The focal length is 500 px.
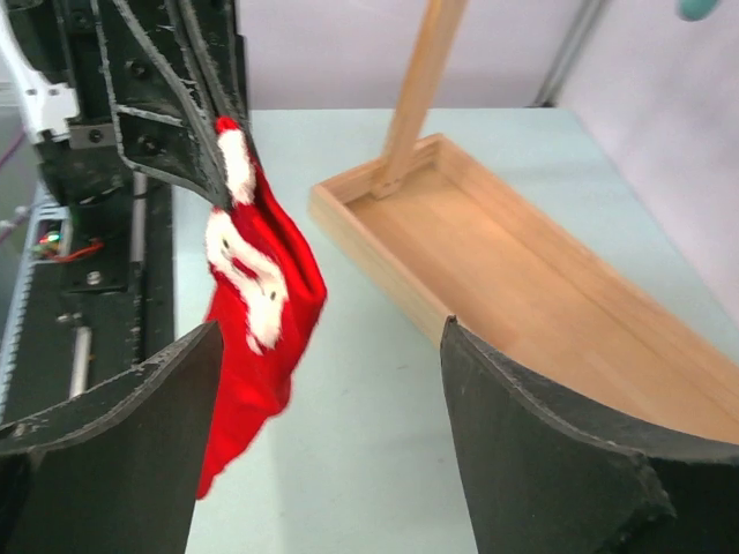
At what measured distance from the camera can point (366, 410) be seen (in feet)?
1.68

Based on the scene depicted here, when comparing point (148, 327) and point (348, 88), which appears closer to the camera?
point (148, 327)

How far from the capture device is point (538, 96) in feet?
3.25

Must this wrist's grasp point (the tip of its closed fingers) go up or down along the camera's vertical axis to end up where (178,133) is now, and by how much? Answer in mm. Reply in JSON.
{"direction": "up", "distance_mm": 72}

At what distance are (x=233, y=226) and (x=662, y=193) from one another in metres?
0.79

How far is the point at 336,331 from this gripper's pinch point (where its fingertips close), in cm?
41.6

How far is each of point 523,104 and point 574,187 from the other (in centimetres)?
28.5

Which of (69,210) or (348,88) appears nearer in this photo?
(69,210)

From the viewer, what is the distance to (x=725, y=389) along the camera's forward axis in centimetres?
57.6

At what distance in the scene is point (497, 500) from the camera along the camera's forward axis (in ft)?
0.33

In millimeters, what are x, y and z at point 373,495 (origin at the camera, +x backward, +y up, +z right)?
(-461, -203, 3)

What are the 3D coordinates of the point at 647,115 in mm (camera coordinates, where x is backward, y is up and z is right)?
(-786, 246, 423)

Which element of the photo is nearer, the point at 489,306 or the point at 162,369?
the point at 162,369

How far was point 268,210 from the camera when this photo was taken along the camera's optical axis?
14.8cm

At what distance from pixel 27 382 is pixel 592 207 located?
0.77m

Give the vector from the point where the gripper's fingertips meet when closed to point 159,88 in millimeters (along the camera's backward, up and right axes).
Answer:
(-38, 90, -69)

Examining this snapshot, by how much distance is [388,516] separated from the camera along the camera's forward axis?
0.45m

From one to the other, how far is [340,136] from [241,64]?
0.57 m

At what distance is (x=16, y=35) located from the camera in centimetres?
27.9

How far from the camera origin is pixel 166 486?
95mm

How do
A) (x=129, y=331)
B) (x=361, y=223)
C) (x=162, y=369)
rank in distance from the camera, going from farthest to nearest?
1. (x=361, y=223)
2. (x=129, y=331)
3. (x=162, y=369)

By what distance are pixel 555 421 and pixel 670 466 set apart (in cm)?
3.0

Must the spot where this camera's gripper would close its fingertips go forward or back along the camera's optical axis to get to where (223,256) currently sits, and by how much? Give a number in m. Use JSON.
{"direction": "forward", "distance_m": 0.019}

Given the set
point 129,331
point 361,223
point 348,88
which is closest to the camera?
point 129,331

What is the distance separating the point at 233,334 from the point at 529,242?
566 mm

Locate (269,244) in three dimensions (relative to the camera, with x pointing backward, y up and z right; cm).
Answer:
(-14.9, 1.0, -3.0)

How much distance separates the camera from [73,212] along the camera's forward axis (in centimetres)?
52.6
